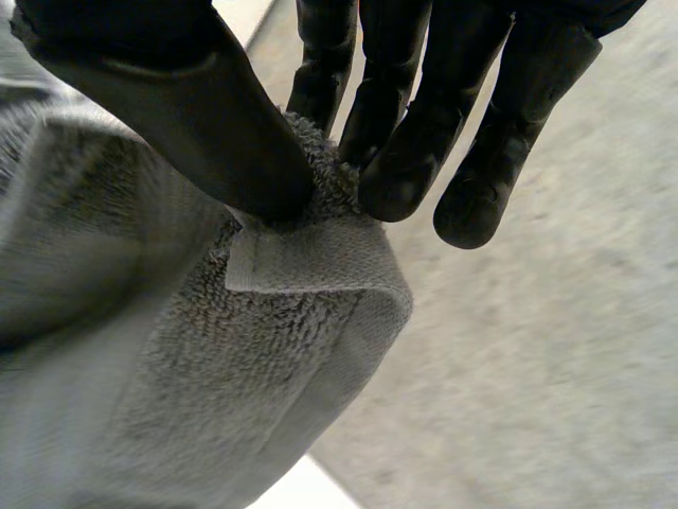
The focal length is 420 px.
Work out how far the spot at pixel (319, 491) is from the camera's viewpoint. 0.685 m.
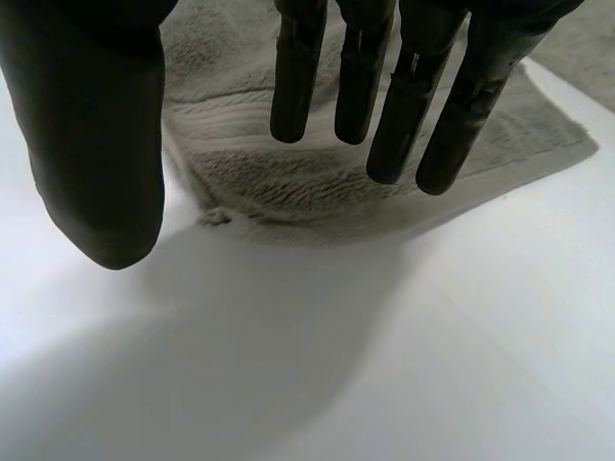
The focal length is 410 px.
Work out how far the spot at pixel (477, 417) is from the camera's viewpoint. 0.139 m.
